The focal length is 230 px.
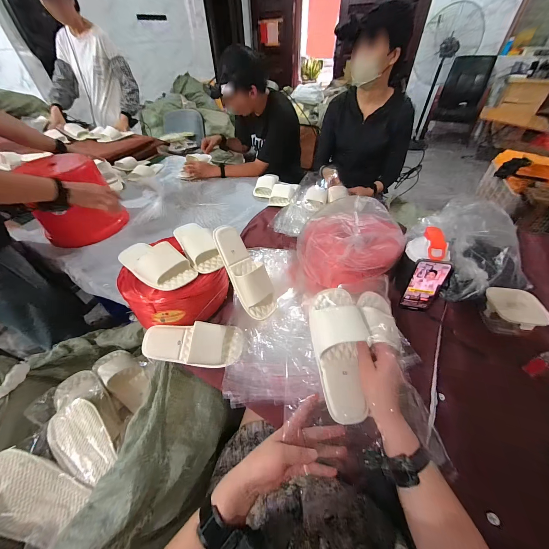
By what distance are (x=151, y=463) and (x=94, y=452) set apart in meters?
0.17

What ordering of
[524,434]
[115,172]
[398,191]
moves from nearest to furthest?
1. [524,434]
2. [115,172]
3. [398,191]

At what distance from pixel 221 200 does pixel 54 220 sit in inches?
25.89

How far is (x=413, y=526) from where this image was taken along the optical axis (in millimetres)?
334

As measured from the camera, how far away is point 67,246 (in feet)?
3.06

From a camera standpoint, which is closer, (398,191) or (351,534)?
(351,534)

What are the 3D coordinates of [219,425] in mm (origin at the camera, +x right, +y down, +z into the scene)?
(-140, 385, 598)

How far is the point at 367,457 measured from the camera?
1.158 feet

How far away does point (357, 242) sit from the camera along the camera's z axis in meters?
0.59

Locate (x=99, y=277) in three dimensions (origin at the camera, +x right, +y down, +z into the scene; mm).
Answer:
(-599, 10, 804)

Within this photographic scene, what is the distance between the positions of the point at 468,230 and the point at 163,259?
0.82m

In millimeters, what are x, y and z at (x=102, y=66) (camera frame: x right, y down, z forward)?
(-1175, -1420, 1603)

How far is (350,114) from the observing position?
1.13m

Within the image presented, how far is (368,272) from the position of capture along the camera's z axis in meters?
0.62

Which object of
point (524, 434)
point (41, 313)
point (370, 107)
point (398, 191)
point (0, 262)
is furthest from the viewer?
point (398, 191)

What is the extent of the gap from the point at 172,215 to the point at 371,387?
1024 mm

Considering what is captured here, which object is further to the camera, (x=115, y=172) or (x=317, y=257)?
(x=115, y=172)

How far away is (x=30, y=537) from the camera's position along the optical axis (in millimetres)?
421

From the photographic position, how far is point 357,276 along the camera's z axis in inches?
25.35

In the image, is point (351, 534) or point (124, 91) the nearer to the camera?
point (351, 534)

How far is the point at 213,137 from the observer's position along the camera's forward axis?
1533 mm

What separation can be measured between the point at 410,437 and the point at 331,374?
0.14 metres

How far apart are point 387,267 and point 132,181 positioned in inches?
55.67
